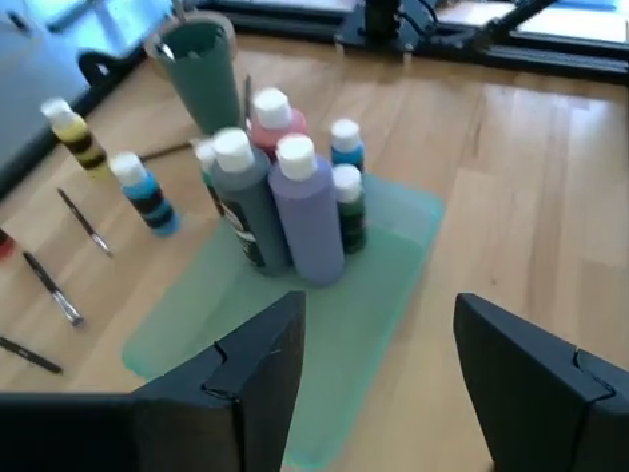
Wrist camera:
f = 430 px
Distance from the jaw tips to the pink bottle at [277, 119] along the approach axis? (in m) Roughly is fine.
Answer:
around 0.27 m
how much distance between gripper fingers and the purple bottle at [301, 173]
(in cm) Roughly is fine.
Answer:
around 22 cm
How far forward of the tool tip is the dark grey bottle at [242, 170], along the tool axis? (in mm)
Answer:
around 227 mm
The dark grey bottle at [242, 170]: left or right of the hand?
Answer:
left
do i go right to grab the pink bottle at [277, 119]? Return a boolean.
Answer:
false
